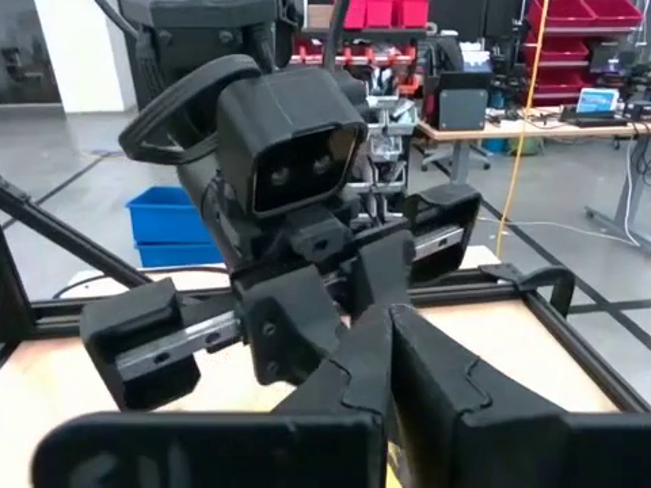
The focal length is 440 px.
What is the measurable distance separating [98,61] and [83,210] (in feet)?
8.905

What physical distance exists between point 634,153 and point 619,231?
521mm

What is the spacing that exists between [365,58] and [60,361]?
1869 millimetres

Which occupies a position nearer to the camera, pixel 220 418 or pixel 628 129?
pixel 220 418

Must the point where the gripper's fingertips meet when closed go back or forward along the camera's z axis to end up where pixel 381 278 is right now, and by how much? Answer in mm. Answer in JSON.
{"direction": "forward", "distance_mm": 74}

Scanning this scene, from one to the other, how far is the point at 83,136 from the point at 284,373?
5.753 meters

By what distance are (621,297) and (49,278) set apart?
3.050m

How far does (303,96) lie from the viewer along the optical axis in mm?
162

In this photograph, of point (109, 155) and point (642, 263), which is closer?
point (642, 263)

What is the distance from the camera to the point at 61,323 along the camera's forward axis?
0.617m

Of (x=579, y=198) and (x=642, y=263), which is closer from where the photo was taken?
(x=642, y=263)

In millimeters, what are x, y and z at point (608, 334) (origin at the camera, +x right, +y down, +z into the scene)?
(1311, 418, 1967)

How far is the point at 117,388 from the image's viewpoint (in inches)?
6.29

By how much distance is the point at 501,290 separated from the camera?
2.178 feet

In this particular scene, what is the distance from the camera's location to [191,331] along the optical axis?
0.170 meters

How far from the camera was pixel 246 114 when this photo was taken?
0.157 metres

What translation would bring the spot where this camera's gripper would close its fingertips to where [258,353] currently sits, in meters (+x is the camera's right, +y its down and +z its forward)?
(-0.040, 0.023, 0.063)

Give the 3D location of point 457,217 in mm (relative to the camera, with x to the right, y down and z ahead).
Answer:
(66, -13, 218)

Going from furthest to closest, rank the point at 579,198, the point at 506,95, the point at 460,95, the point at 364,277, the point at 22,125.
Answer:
1. the point at 22,125
2. the point at 579,198
3. the point at 506,95
4. the point at 460,95
5. the point at 364,277

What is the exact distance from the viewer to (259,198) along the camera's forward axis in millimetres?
173

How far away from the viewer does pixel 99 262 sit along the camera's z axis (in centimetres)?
56.8

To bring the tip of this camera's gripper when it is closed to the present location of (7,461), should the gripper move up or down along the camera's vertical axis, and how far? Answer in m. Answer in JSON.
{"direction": "down", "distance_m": 0.194}

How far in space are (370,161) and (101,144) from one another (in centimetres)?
373.5

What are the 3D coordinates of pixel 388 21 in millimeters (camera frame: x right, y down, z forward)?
(300, -1056, 2066)

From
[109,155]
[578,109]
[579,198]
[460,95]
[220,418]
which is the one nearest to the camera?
[220,418]

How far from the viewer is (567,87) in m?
4.905

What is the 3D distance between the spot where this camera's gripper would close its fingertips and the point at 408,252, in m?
0.086
